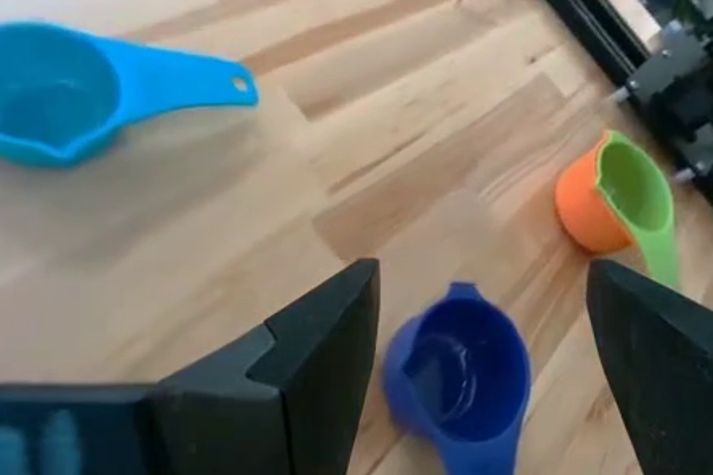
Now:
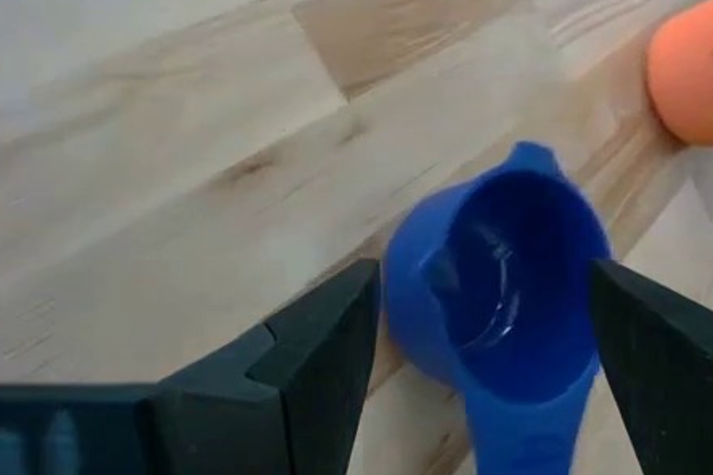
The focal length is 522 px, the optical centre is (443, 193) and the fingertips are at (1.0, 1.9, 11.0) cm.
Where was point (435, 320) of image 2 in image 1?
[414, 400]
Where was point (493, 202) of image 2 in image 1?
[443, 320]
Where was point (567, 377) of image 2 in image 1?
[505, 422]
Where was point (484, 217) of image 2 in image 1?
[444, 331]
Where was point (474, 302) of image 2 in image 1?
[446, 388]
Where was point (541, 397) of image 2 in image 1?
[488, 440]
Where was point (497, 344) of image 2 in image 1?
[464, 413]
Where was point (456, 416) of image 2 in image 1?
[438, 465]
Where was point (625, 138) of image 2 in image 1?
[548, 257]
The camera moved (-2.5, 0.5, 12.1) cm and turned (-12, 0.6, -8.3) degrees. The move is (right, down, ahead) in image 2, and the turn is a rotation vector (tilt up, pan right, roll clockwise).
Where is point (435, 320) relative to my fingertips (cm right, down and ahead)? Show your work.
Same point in image 1: (414, 400)
Lens distortion: small
Without the rotation = (414, 400) rotated by (12, -0.6, 8.3) degrees = (390, 276)
Shift in x = 390 − 435 = -45 px
Pixels from centre = 390 − 443 = -53 px
Depth = (focal length × move right − pixels from centre × move ahead) ÷ shift = (522 × (-2.5) − (-53) × 12.1) ÷ (-45) = (-1305 − (-641.3)) ÷ (-45) = -663.7 ÷ (-45) = 14.7 cm
Right of the camera = (x − centre x) × depth ÷ focal length = (435 − 443) × 14.7 ÷ 522 = -0.2 cm
Down from the camera = (y − centre y) × depth ÷ focal length = (320 − 193) × 14.7 ÷ 522 = 3.6 cm
Offset = (right, down, depth) − fingertips = (-0.2, 3.6, 14.7) − (1.0, 1.9, 11.0) = (-1.2, 1.7, 3.7) cm
Is that point where the fingertips would close? no
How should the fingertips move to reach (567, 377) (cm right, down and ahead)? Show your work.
Same point in image 1: (505, 422)
Lens distortion: small
Without the rotation = (505, 422) rotated by (12, -0.6, 8.3) degrees = (472, 307)
Shift in x = 472 − 567 = -95 px
Pixels from centre = 472 − 443 = 29 px
Depth = (focal length × move right − pixels from centre × move ahead) ÷ shift = (522 × (-2.5) − 29 × 12.1) ÷ (-95) = (-1305 − 350.9) ÷ (-95) = -1655.9 ÷ (-95) = 17.4 cm
Right of the camera = (x − centre x) × depth ÷ focal length = (567 − 443) × 17.4 ÷ 522 = 4.1 cm
Down from the camera = (y − centre y) × depth ÷ focal length = (377 − 193) × 17.4 ÷ 522 = 6.1 cm
Offset = (right, down, depth) − fingertips = (4.1, 6.1, 17.4) − (1.0, 1.9, 11.0) = (3.1, 4.2, 6.4) cm
Is that point where the fingertips would close? no
